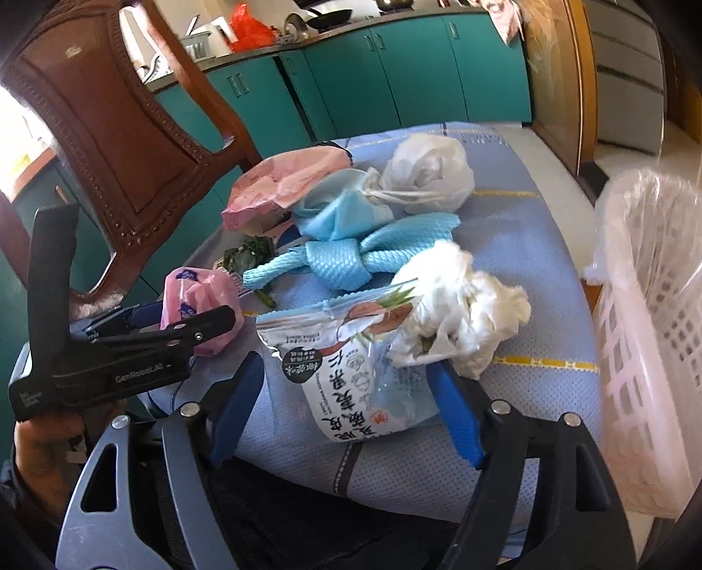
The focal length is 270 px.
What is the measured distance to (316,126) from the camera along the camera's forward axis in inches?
50.90

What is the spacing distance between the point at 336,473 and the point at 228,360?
122 millimetres

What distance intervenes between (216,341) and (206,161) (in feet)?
0.945

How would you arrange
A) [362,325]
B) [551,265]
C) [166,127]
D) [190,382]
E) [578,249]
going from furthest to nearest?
1. [578,249]
2. [166,127]
3. [190,382]
4. [551,265]
5. [362,325]

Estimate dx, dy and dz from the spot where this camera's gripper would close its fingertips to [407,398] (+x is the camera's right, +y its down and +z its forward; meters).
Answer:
(0.024, 0.012, -0.023)

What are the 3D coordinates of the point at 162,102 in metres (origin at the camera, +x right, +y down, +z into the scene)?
(-0.541, -0.530, 0.509)

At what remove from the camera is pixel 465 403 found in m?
0.076

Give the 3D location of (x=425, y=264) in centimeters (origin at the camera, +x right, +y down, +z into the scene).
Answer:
(3.6, -0.9, 12.3)

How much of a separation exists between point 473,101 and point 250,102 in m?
1.205

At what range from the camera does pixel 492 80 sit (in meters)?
1.022

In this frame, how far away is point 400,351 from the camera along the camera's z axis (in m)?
0.107

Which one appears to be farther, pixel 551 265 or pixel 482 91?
pixel 482 91

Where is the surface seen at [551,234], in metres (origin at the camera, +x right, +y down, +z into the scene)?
(0.154, -0.038, 0.159)

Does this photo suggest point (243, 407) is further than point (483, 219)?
No

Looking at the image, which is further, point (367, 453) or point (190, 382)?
point (190, 382)

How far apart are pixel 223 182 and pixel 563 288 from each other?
92.9 cm

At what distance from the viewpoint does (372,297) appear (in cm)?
11.9

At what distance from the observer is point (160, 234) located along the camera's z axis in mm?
263

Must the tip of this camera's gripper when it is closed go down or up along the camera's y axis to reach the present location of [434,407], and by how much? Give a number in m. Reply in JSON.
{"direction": "down", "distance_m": 0.018}

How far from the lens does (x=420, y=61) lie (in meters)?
1.068

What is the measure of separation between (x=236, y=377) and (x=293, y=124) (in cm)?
133.5

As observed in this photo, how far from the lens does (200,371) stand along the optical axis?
193 millimetres

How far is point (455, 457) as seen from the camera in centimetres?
9.9

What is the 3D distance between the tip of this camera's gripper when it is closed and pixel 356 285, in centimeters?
6.3

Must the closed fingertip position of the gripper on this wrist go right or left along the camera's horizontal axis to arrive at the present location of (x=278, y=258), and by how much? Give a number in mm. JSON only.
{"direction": "left", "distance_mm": 50}

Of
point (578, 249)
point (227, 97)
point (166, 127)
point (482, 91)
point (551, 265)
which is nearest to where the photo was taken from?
point (551, 265)
